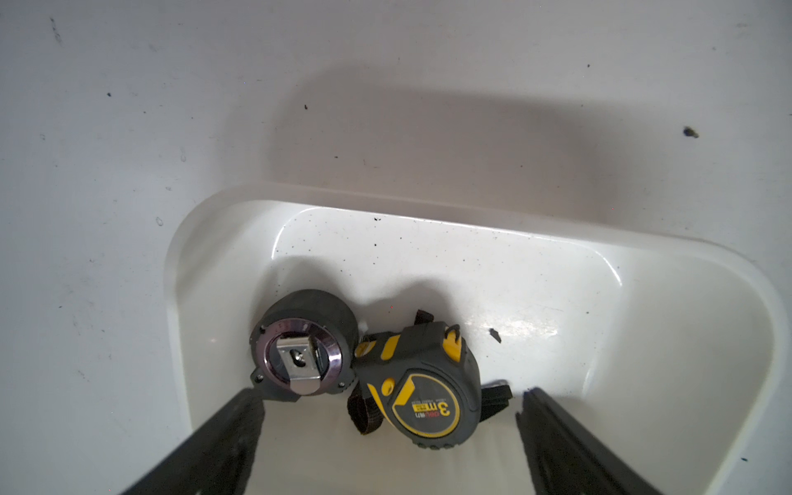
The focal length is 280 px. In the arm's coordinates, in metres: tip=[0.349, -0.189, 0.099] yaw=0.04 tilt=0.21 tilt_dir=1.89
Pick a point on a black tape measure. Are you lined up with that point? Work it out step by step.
Black tape measure: at (416, 366)
Where the gripper would land: (399, 292)
Offset right in the image: about 0.009 m
Offset up in the image: about -0.019 m
Image right, in the arm's axes = (cos(yaw), sin(yaw)) = (cos(0.04), sin(0.04)) = (0.999, 0.040)
Image up, in the arm's axes = (-sin(yaw), cos(yaw)) = (-0.040, 0.999)
Move = offset right * image right + offset up * image up = 0.009 * (0.999, 0.040) + (-0.019) * (-0.040, 0.999) = (0.010, -0.019) m
Goal = tip + move = (0.349, -0.189) + (0.010, -0.019) = (0.359, -0.208) m
Distance to move = sqrt(0.010^2 + (-0.019)^2) = 0.021 m
Lined up (within 0.02 m)? 0.021 >= 0.02, so no
